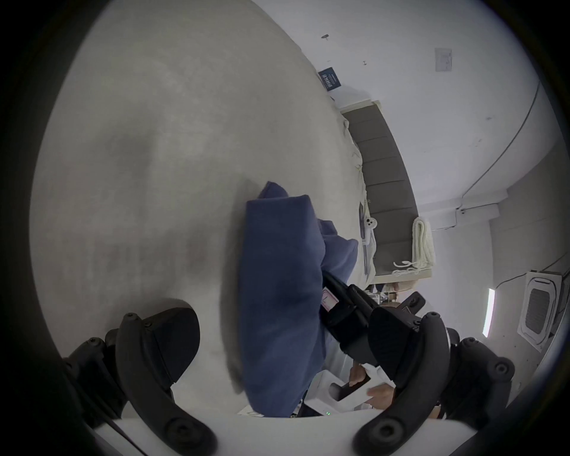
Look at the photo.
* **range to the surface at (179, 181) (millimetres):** 83
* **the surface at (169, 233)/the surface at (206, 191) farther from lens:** surface at (206, 191)
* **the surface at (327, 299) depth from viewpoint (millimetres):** 161
